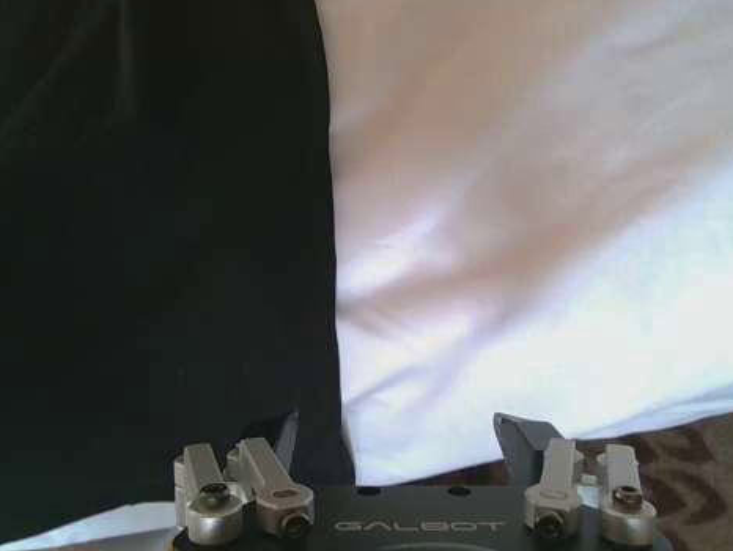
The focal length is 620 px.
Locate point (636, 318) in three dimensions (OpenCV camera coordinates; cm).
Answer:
(10.6, 1.7, 23.9)

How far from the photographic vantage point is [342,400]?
268 millimetres

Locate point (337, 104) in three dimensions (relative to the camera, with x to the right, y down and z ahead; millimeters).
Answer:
(-12, -71, 256)

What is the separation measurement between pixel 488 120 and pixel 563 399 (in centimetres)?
11.9

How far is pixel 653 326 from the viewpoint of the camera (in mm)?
239

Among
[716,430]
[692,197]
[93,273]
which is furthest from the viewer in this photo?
[716,430]

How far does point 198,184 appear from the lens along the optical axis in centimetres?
25.8

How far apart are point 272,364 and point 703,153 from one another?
191 mm

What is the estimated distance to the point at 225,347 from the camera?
10.47 inches

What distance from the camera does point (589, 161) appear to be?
23.7 cm

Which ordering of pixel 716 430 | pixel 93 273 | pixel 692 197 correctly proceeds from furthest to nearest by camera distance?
1. pixel 716 430
2. pixel 93 273
3. pixel 692 197

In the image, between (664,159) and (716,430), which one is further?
(716,430)

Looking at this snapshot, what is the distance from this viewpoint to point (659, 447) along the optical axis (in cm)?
82.4

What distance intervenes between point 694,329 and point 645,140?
0.076 m

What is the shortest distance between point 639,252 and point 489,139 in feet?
0.238

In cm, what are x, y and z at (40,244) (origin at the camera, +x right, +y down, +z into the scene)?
(-14.1, -1.3, 26.4)

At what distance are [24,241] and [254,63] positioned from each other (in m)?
0.125

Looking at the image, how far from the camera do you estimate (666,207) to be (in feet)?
0.759

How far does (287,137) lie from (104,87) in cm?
8.4

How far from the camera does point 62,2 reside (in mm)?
288

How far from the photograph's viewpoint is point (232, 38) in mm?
267

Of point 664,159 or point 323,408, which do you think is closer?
point 664,159
